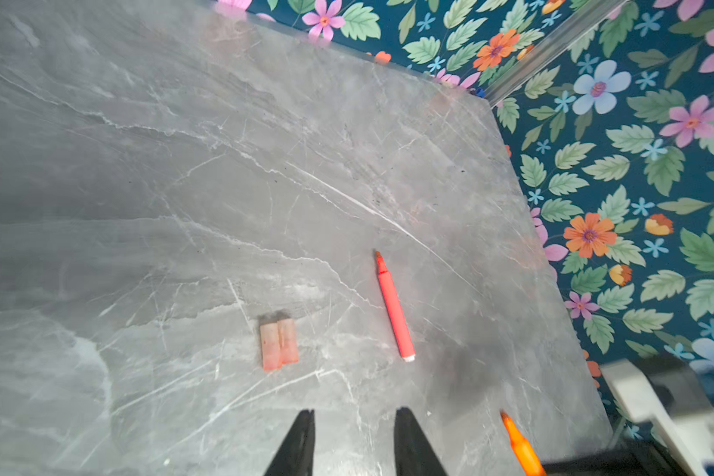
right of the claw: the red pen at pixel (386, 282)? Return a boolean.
True
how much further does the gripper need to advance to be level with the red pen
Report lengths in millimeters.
231
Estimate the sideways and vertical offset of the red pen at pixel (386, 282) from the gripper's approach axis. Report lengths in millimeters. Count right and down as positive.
[38, 84]
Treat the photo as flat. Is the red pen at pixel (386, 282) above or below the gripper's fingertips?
Above
